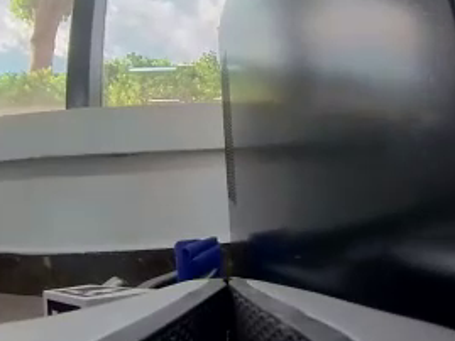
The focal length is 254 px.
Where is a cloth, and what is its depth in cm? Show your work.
Position in the image: (196, 255)
Endpoints: (175, 261), (222, 257)
Size in the image = √((222 - 175)² + (261 - 257)²) = 47 px
Physical size ≈ 5.9 cm
Depth = focal length × physical size / size in the image = 254 × 5.9 / 47 = 31.9 cm
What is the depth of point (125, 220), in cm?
48.7
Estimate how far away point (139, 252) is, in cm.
47.8
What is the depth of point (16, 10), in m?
0.72
